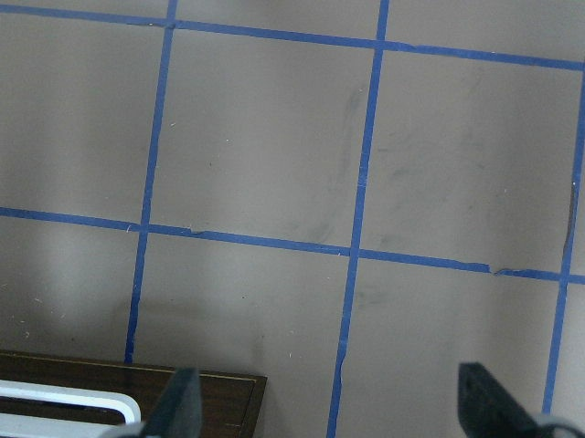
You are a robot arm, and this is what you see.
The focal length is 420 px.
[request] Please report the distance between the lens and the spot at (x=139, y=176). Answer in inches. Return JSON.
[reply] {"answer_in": 19.3}
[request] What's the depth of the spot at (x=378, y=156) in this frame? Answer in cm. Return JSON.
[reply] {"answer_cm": 48.3}
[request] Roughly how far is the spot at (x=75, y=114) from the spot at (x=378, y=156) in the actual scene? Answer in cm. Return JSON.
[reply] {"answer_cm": 35.5}
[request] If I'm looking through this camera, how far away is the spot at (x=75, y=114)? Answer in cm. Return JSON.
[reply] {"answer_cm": 49.3}
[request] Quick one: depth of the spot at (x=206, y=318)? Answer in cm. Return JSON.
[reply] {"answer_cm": 48.9}
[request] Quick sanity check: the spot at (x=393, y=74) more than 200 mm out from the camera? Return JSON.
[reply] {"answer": true}
